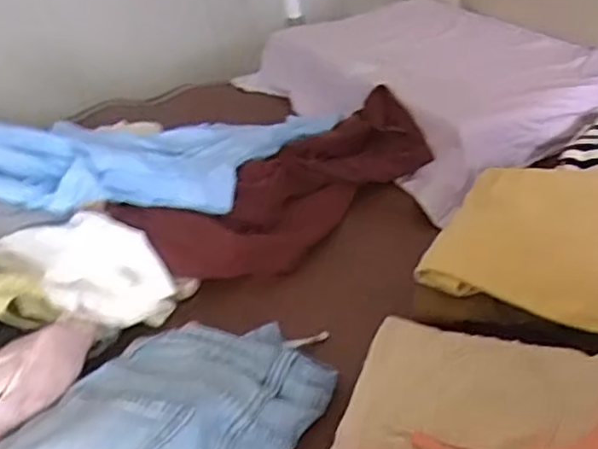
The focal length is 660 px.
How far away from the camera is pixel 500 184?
71.4 centimetres

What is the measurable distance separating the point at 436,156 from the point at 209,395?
491 millimetres

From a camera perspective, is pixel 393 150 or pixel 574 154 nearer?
pixel 574 154

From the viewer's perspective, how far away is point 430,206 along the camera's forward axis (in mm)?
856

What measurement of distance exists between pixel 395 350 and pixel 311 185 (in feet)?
1.161

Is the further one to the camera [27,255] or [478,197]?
[27,255]

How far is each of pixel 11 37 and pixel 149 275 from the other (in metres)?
1.427

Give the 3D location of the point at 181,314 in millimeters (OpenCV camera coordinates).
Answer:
(-124, 98, 775)

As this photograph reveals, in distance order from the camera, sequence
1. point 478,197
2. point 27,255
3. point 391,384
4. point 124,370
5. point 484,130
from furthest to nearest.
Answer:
point 484,130 → point 27,255 → point 478,197 → point 124,370 → point 391,384

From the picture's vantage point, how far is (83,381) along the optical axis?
63.9cm

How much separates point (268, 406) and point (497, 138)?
52.1 centimetres

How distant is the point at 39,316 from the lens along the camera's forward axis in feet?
2.271

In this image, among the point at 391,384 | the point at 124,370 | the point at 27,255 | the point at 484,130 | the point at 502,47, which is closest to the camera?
the point at 391,384

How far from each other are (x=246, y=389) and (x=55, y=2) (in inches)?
60.49

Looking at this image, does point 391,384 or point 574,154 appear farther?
point 574,154

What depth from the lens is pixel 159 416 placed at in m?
0.546

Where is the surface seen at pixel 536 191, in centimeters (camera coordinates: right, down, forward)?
(26.5, -3.6, 70.6)

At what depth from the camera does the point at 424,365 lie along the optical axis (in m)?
0.582

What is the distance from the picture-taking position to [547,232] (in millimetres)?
667

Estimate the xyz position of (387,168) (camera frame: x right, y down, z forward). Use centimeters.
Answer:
(12.7, -7.9, 92.6)

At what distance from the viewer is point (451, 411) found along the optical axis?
1.756 feet

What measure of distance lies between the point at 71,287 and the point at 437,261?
1.203ft

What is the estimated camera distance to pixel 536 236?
26.15 inches
